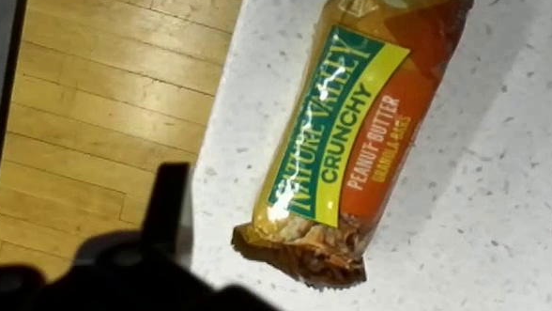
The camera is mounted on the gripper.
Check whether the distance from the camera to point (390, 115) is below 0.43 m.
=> Yes
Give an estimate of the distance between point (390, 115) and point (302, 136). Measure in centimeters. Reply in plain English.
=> The Euclidean distance from point (390, 115) to point (302, 136) measures 2.9 cm.
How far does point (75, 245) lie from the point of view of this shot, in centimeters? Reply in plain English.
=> Relative to the camera, point (75, 245) sits at a depth of 132.3 cm.
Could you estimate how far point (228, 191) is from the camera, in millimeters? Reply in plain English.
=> The camera sees point (228, 191) at a depth of 259 mm.
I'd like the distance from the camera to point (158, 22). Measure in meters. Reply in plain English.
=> Along the camera's viewing axis, point (158, 22) is 1.113 m out.
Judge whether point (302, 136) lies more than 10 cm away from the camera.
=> Yes
